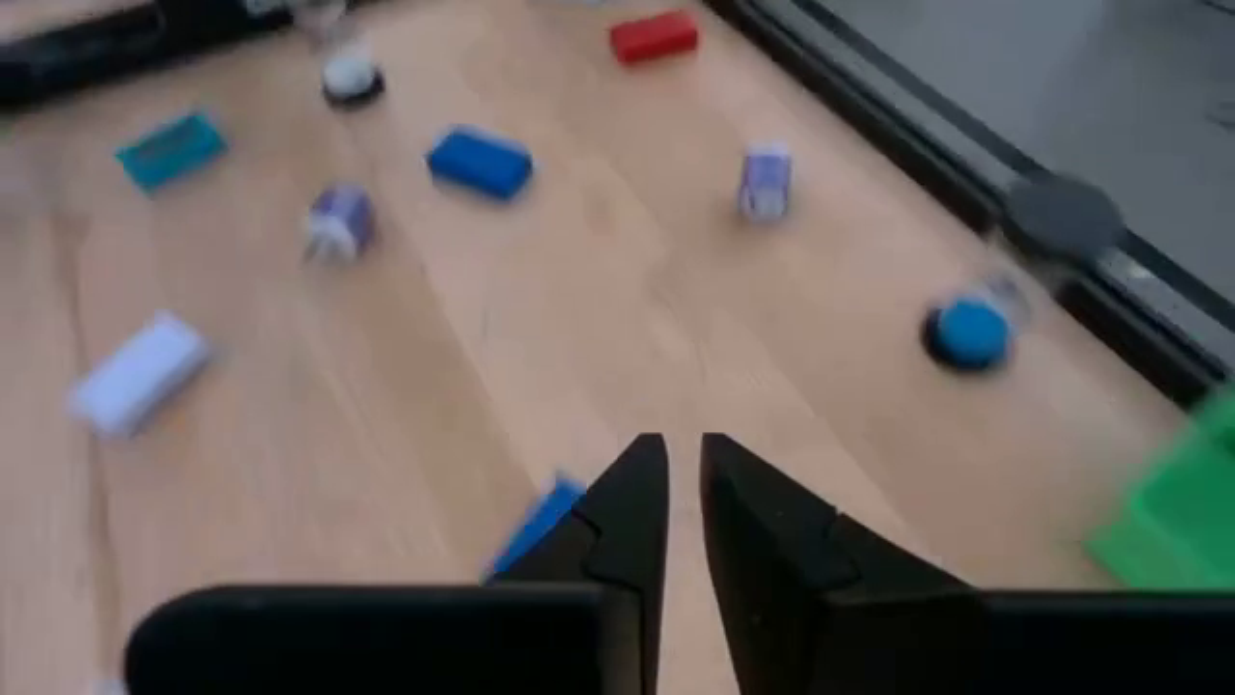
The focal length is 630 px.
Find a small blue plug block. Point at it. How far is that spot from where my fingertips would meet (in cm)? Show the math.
Where the fingertips would meet: pixel (681, 455), depth ≈ 10.9 cm
Small blue plug block: pixel (174, 151), depth ≈ 42.2 cm
Ahead = object depth - fingertip depth = 42.2 - 10.9 = 31.3 cm
Right of the fingertips ≈ -31.6 cm
Down from the fingertips ≈ -15.4 cm
Total distance = √(ahead² + right² + down²) = √(31.3² + (-31.6)² + (-15.4)²) = 47.1 cm
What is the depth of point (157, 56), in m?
0.49
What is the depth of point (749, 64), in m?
0.47
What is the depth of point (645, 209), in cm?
39.5
